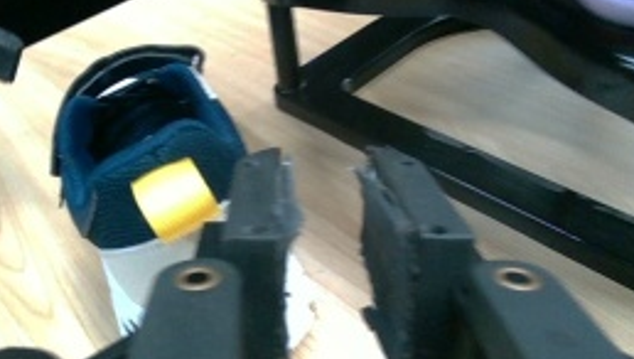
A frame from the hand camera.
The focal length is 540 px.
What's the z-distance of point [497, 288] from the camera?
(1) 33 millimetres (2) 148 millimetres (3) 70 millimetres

(3)

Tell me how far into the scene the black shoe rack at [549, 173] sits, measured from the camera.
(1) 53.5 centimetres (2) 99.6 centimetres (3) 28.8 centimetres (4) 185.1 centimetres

(3)

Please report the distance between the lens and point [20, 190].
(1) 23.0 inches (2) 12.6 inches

(2)

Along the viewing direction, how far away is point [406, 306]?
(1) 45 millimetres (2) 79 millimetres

(2)

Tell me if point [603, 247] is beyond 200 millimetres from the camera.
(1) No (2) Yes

(2)

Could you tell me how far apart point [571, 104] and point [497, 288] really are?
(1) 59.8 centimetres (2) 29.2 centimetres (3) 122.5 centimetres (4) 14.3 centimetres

(2)

